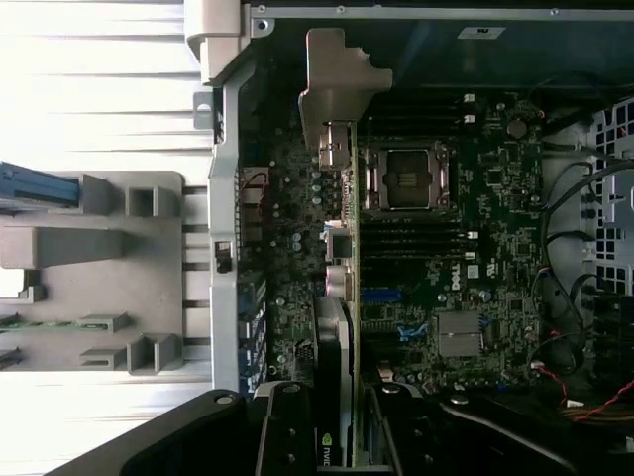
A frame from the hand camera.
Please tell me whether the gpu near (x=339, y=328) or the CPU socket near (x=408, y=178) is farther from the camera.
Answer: Looks like the CPU socket.
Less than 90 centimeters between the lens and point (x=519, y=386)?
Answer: Yes
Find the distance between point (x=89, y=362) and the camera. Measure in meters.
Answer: Maybe 0.384 meters.
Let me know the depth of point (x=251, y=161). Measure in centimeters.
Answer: The depth is 38.0 centimeters.
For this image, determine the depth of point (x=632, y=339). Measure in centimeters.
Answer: Point (x=632, y=339) sits about 33.2 centimeters away.
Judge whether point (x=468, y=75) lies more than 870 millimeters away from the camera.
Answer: No
